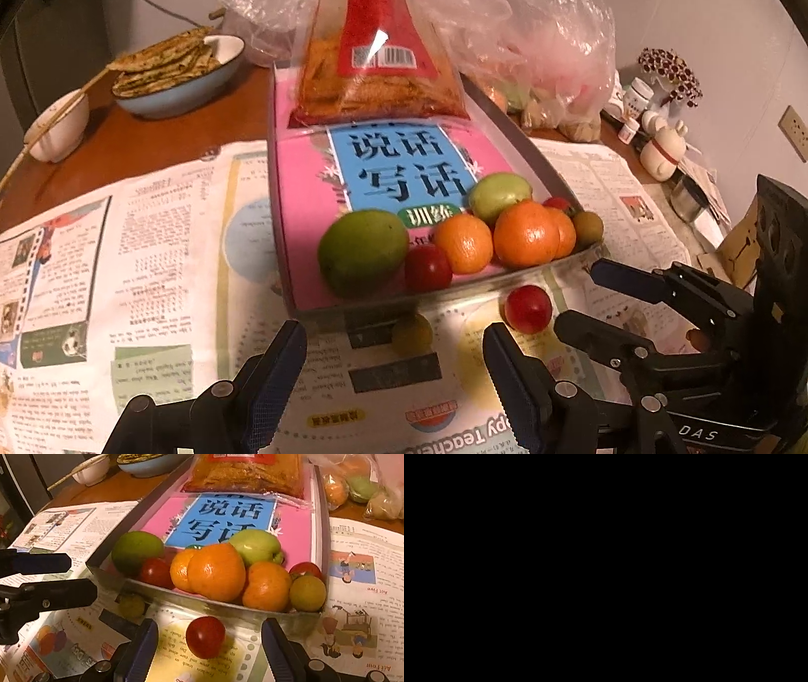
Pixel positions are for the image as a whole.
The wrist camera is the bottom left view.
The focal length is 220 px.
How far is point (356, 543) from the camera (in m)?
0.21
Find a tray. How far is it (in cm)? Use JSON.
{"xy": [214, 603], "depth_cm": 14.8}
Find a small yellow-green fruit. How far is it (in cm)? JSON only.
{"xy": [132, 605], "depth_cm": 18.8}
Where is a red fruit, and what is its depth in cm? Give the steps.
Location: (205, 635)
Edge pixels: (185, 638), (225, 638)
Size in pixels = 225 - 185 = 40 px
True size ~ 2.9 cm
Depth = focal length * true size / size in pixels = 220 * 2.9 / 40 = 15.9 cm
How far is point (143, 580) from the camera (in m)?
0.19
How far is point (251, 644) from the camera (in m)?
0.16
